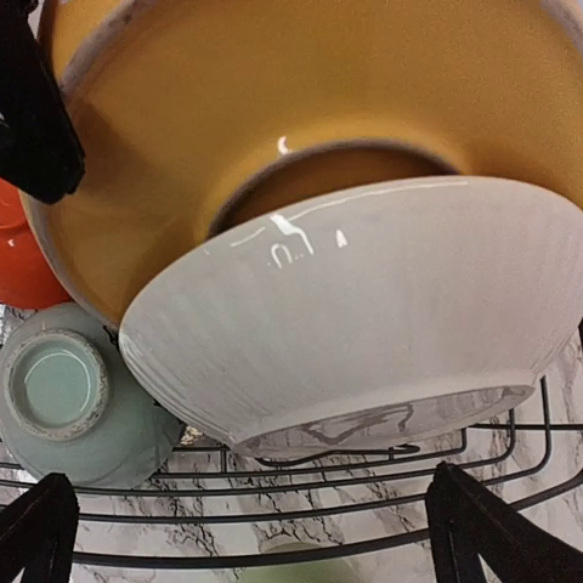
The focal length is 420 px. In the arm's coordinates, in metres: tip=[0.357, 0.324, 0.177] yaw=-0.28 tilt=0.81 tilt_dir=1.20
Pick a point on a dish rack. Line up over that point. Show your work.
Dish rack: at (203, 474)
Where the gripper would land: (227, 458)
Offset right in the image ~ -0.015 m
Offset up in the image ~ -0.010 m
Image right, in the arm's axes = (cos(yaw), sin(yaw)) = (cos(-0.28), sin(-0.28)) = (0.961, -0.276)
Image up, in the arm's axes = (-sin(yaw), cos(yaw)) = (0.276, 0.961)
Move = offset right * image right + offset up * image up = -0.015 * (0.961, -0.276) + (-0.010) * (0.276, 0.961) = (-0.017, -0.005) m
Goal = tip + move = (0.357, 0.324) + (-0.017, -0.005) = (0.340, 0.319) m
Length of the move = sqrt((-0.017)**2 + (-0.005)**2) = 0.018 m
Lined up before moving (within 0.02 m)? 0.018 < 0.02, so yes
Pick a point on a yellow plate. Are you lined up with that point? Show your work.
Yellow plate: at (198, 94)
Where the gripper would land: (227, 458)
Offset right in the image ~ -0.015 m
Offset up in the image ~ 0.077 m
Image right, in the arm's axes = (cos(yaw), sin(yaw)) = (cos(-0.28), sin(-0.28)) = (0.961, -0.276)
Image up, in the arm's axes = (-sin(yaw), cos(yaw)) = (0.276, 0.961)
Move = offset right * image right + offset up * image up = -0.015 * (0.961, -0.276) + 0.077 * (0.276, 0.961) = (0.007, 0.078) m
Goal = tip + move = (0.357, 0.324) + (0.007, 0.078) = (0.364, 0.402) m
Length of the move = sqrt(0.007**2 + 0.078**2) = 0.078 m
Lined up (within 0.02 m)? 0.078 >= 0.02, so no
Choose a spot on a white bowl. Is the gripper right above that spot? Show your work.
White bowl: at (384, 315)
Where the gripper would land: (227, 458)
Offset right in the image ~ 0.021 m
Offset up in the image ~ 0.037 m
Image right, in the arm's axes = (cos(yaw), sin(yaw)) = (cos(-0.28), sin(-0.28)) = (0.961, -0.276)
Image up, in the arm's axes = (-sin(yaw), cos(yaw)) = (0.276, 0.961)
Move = offset right * image right + offset up * image up = 0.021 * (0.961, -0.276) + 0.037 * (0.276, 0.961) = (0.030, 0.030) m
Goal = tip + move = (0.357, 0.324) + (0.030, 0.030) = (0.387, 0.354) m
Length of the move = sqrt(0.030**2 + 0.030**2) = 0.042 m
Lined up (within 0.02 m)? 0.042 >= 0.02, so no
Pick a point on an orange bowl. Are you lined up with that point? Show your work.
Orange bowl: at (4, 254)
Where the gripper would land: (227, 458)
Offset right in the image ~ -0.132 m
Offset up in the image ~ 0.108 m
Image right, in the arm's axes = (cos(yaw), sin(yaw)) = (cos(-0.28), sin(-0.28)) = (0.961, -0.276)
Image up, in the arm's axes = (-sin(yaw), cos(yaw)) = (0.276, 0.961)
Move = offset right * image right + offset up * image up = -0.132 * (0.961, -0.276) + 0.108 * (0.276, 0.961) = (-0.097, 0.140) m
Goal = tip + move = (0.357, 0.324) + (-0.097, 0.140) = (0.260, 0.464) m
Length of the move = sqrt((-0.097)**2 + 0.140**2) = 0.170 m
Lined up (within 0.02 m)? 0.170 >= 0.02, so no
